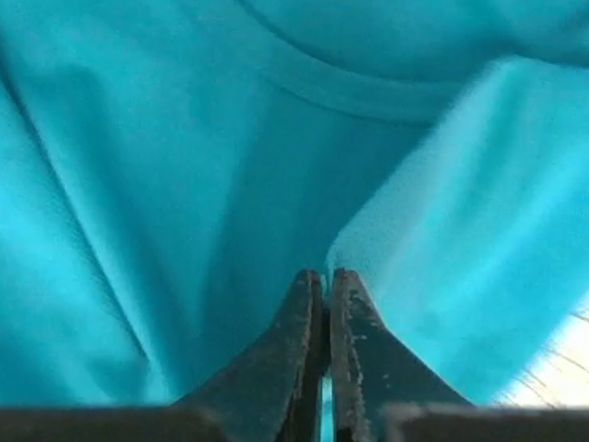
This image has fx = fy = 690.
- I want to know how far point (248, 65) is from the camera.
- approx. 24.0 centimetres
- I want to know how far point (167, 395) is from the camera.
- approx. 25.8 centimetres
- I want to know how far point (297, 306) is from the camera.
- approx. 11.9 centimetres
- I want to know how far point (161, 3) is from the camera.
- approx. 23.4 centimetres
